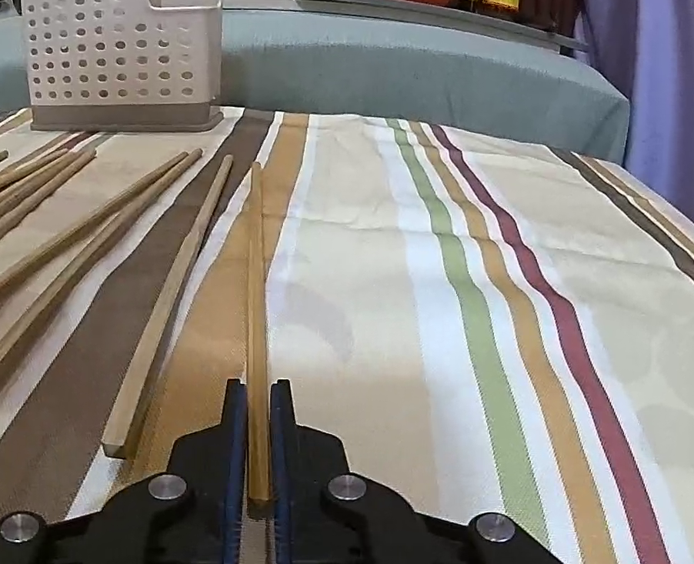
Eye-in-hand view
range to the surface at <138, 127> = 35.8cm
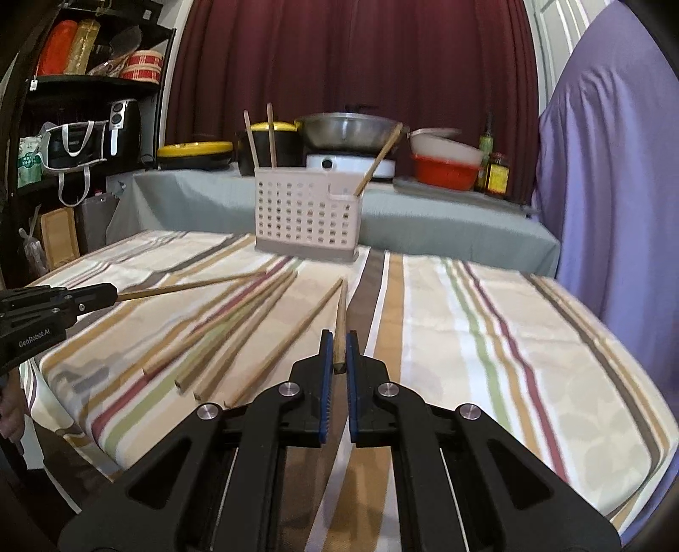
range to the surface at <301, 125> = 62.2cm
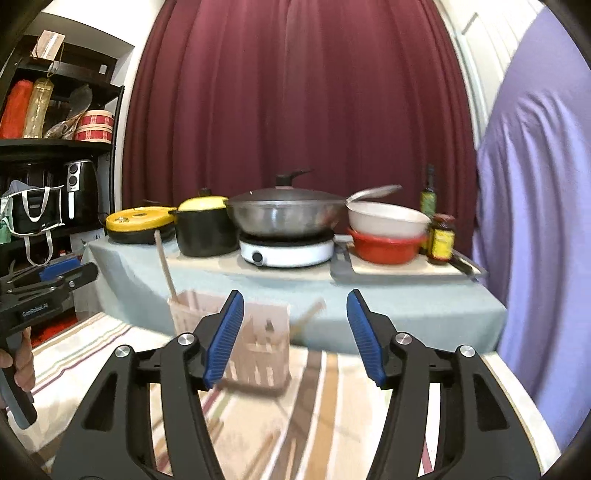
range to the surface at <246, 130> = 92.5cm
